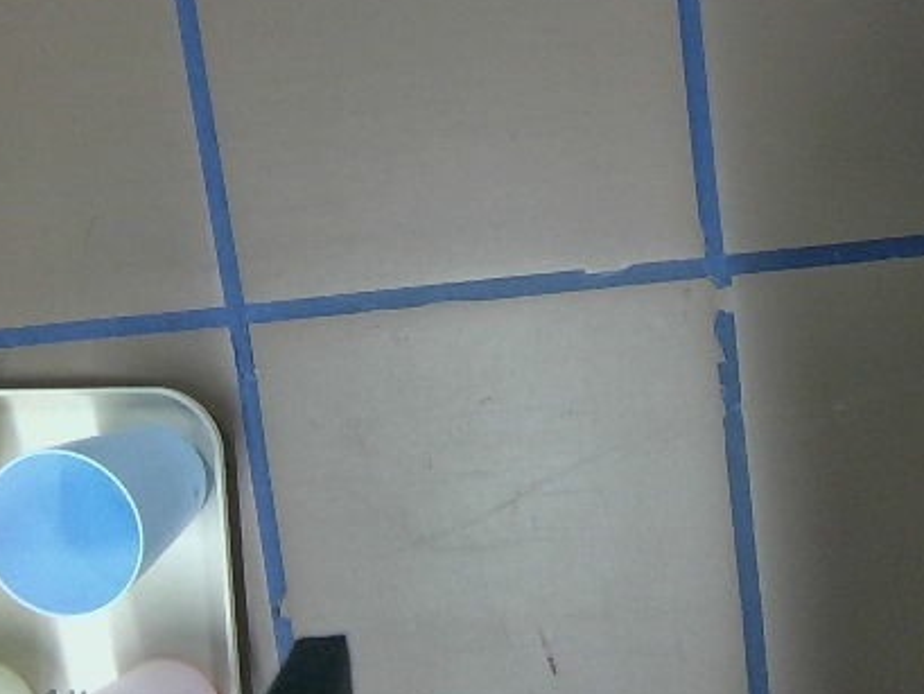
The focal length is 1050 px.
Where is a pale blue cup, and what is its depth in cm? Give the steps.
Position in the image: (77, 516)
Edges: (77, 440), (117, 600)
Size in pixels = √((117 - 77)² + (600 - 440)²) = 165 px
Physical size ≈ 7.4 cm
Distance = focal length × physical size / size in pixels = 1050 × 7.4 / 165 = 47.1 cm
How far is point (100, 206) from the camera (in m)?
0.525
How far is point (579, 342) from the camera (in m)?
0.510
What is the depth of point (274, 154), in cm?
51.3
